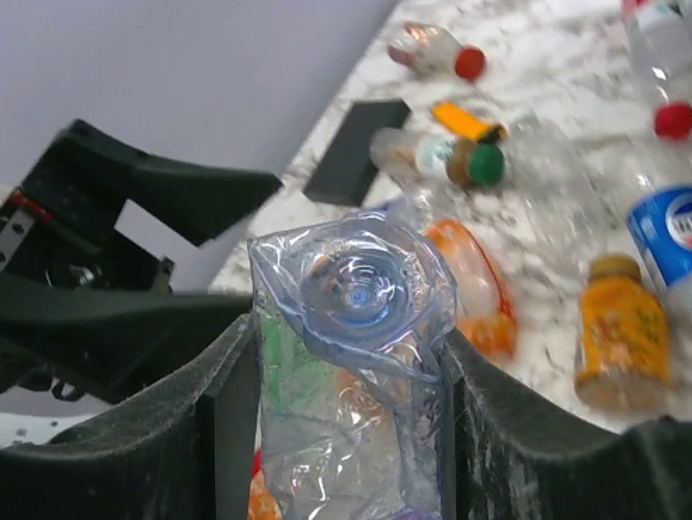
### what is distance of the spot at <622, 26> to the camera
Approx. 0.591 m.

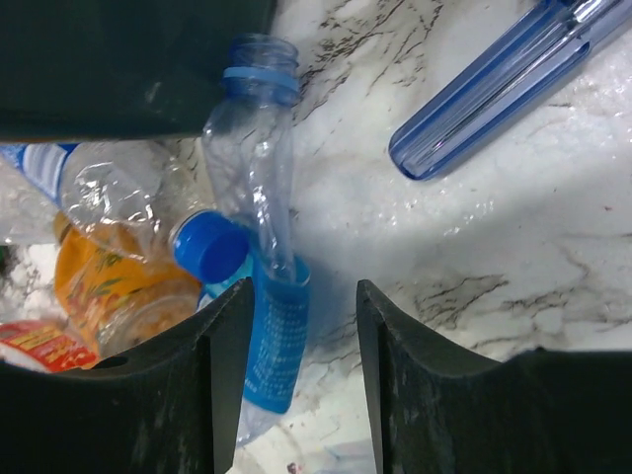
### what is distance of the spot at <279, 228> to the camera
Approx. 0.148 m.

